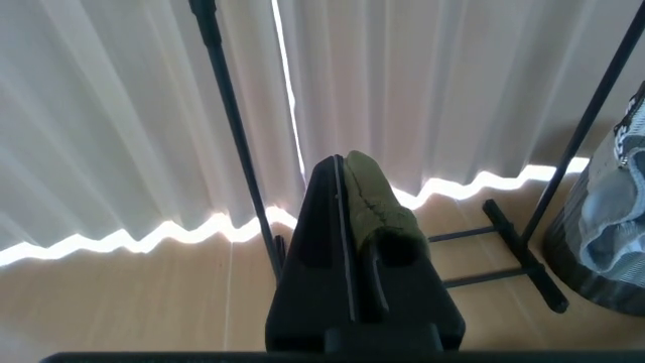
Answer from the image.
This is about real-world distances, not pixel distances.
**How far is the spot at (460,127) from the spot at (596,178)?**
Approximately 385 millimeters.

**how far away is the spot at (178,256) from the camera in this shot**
Approximately 1091 millimeters.

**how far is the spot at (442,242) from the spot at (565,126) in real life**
Approximately 565 millimeters.

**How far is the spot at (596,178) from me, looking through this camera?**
Approximately 703 millimeters.

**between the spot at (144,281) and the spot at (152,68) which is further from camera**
The spot at (144,281).

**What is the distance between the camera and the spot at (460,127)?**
Approximately 1010 millimeters.

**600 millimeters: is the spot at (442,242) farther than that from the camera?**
Yes.

